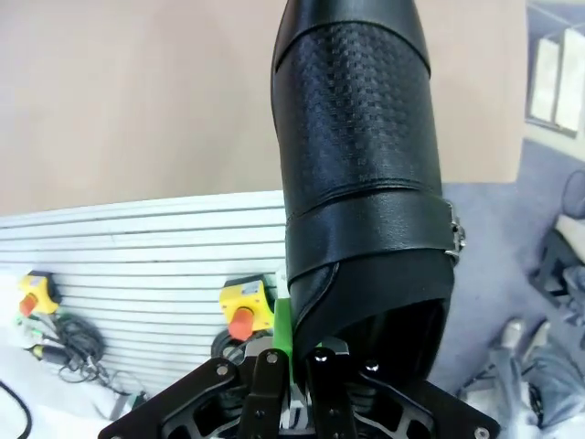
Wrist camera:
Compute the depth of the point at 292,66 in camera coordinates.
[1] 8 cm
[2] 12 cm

2

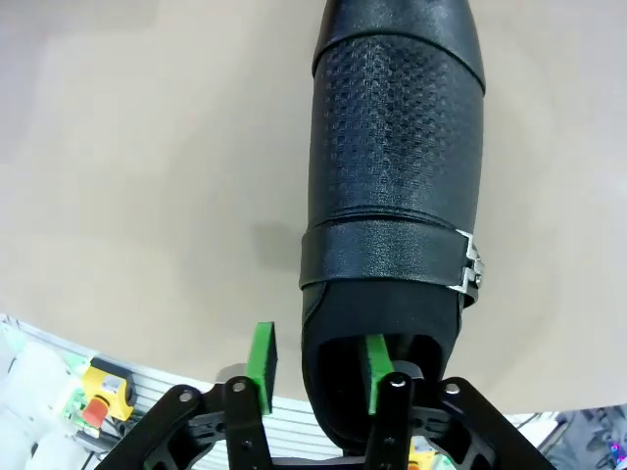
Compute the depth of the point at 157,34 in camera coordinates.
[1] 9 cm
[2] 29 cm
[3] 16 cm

3

